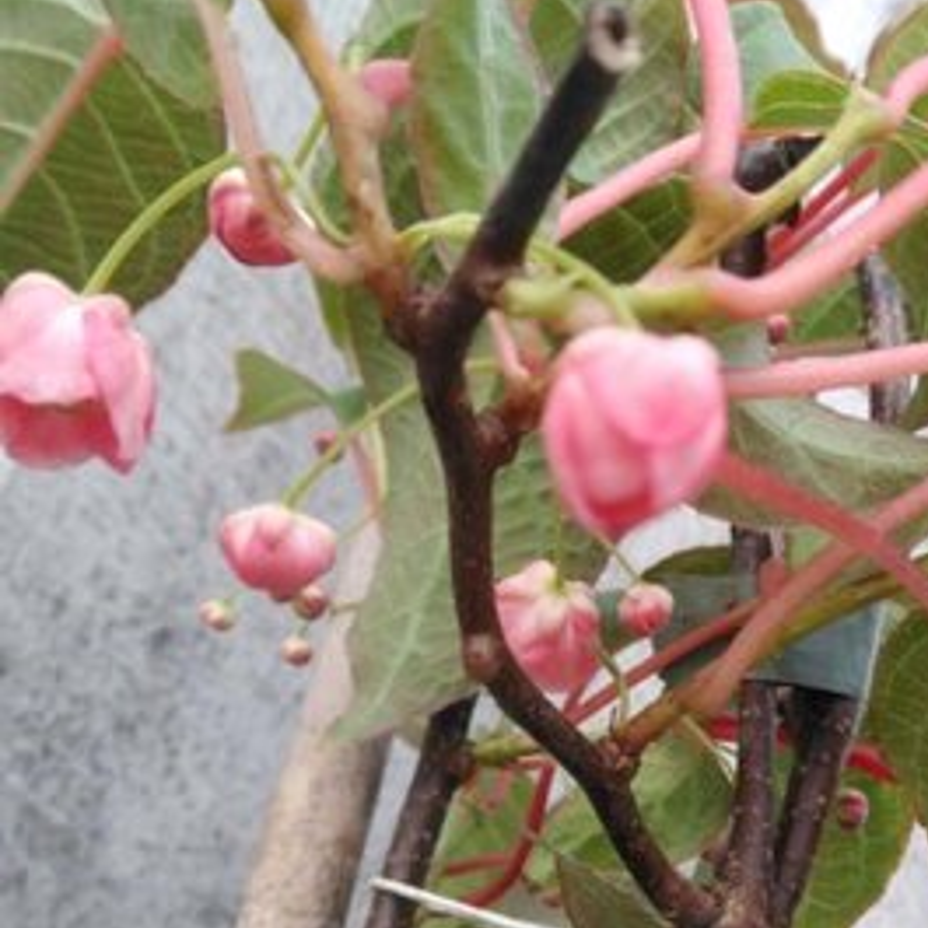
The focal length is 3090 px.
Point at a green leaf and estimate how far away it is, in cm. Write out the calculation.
Location: (421, 530)
Edges: (372, 302), (414, 737)
Size in pixels = √((414 − 372)² + (737 − 302)²) = 437 px
Real size ≈ 5.0 cm
Depth = focal length × real size / size in pixels = 3090 × 5.0 / 437 = 35.4 cm
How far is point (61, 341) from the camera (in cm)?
29.2
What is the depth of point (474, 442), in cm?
26.7
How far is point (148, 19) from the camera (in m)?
0.302
